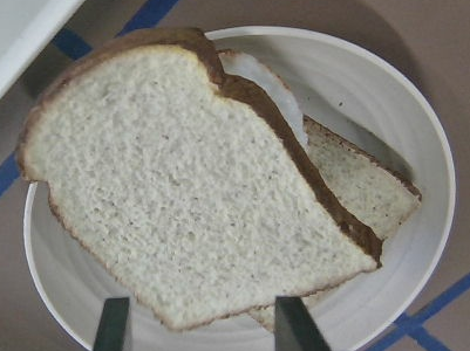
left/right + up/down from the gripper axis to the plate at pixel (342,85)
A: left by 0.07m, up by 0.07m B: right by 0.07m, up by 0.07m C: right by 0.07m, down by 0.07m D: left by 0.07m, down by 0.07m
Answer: B
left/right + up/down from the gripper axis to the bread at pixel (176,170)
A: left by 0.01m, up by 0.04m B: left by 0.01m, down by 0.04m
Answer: A
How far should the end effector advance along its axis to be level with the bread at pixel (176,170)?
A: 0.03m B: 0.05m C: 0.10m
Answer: B
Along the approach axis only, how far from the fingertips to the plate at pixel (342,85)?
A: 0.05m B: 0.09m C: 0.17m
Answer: B
